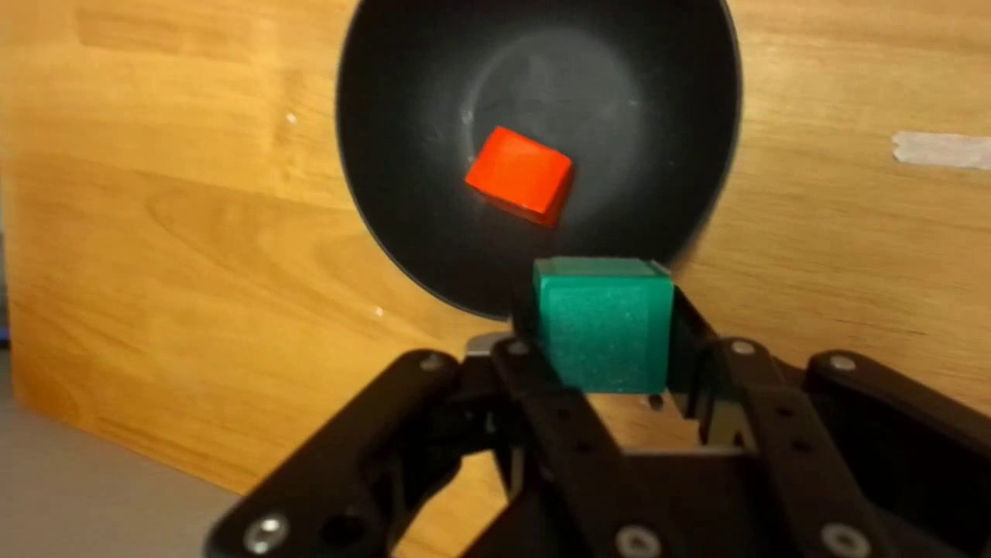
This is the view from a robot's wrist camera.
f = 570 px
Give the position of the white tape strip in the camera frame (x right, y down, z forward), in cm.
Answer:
18.4, -5.5, 23.7
